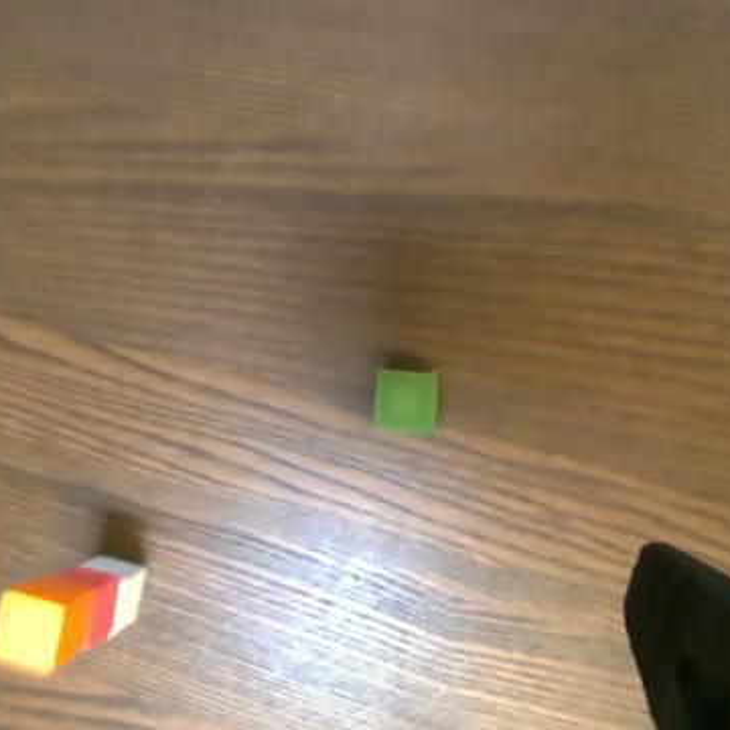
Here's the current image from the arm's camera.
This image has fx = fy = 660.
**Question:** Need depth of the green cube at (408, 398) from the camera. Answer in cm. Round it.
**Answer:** roughly 29 cm

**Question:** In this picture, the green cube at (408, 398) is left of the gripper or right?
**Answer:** right

